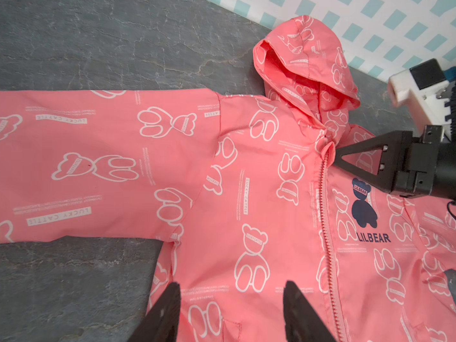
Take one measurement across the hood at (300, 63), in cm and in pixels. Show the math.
Physical span ≈ 17.6 cm
Endpoints: (265, 37), (357, 107)
Span in pixels = √((357 − 265)² + (107 − 37)²) = 116 px
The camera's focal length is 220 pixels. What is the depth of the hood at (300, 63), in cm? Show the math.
Distance from the camera = focal length × physical span ÷ span in pixels = 220 × 17.6 ÷ 116 = 33.4 cm
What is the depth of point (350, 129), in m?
0.353
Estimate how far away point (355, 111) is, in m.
0.423
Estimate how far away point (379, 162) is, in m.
0.281
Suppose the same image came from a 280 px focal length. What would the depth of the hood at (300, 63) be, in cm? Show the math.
Distance from the camera = focal length × physical span ÷ span in pixels = 280 × 17.6 ÷ 116 = 42.5 cm
